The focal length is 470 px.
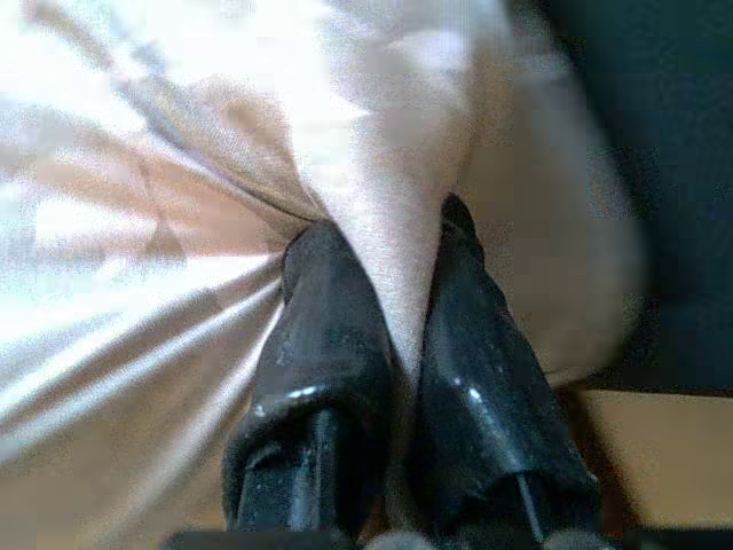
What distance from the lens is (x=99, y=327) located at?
87 millimetres

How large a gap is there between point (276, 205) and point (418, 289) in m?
0.04

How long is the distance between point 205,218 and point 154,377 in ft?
0.10

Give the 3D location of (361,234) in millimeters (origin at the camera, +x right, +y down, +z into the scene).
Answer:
(0, -5, 62)

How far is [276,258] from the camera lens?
0.09 m

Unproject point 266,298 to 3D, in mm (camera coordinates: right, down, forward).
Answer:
(-19, 6, 91)

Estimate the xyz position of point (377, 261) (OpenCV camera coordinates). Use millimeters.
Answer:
(2, -1, 61)

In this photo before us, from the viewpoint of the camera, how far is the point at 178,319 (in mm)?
89

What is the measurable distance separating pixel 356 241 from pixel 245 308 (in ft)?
0.12

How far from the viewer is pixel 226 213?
0.298 feet

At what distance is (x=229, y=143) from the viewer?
86 mm

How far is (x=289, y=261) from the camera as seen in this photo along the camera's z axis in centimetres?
7.4

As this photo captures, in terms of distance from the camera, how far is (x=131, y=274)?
0.09m

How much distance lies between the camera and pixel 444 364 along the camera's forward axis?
2.16 inches

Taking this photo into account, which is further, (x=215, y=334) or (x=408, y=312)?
(x=215, y=334)

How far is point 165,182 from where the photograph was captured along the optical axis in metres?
0.09

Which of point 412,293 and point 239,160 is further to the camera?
point 239,160

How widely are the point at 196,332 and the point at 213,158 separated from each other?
0.03m
